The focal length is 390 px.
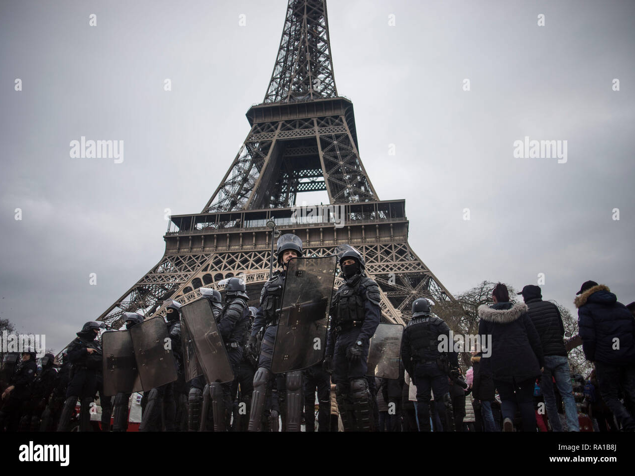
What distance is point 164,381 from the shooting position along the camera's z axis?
231 inches

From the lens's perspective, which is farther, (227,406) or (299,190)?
(299,190)

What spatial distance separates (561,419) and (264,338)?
793 cm

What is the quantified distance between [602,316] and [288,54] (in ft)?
123

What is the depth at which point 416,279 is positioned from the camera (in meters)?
22.9

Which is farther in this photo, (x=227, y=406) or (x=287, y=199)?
(x=287, y=199)

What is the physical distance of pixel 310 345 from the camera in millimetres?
4410

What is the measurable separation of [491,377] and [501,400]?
0.97 ft

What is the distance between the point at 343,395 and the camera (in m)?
4.53

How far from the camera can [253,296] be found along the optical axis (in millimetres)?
27127

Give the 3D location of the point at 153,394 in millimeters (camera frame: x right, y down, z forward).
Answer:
(-2374, 2254, 5634)

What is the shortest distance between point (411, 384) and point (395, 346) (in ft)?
2.26

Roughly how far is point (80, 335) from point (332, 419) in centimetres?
463

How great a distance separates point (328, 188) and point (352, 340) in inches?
877

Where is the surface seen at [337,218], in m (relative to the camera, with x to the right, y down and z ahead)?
(1.27, -1.22, 24.86)

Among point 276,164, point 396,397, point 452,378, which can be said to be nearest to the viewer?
point 452,378

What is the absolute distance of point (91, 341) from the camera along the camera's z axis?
699 cm

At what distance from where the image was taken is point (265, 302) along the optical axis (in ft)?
16.8

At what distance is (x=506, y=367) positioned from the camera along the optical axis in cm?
439

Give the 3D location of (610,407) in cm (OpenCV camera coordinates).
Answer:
(329, 190, 438)

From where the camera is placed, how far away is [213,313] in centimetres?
548

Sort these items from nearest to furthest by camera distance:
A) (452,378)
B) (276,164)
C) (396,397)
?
(452,378), (396,397), (276,164)

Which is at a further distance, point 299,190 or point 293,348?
point 299,190
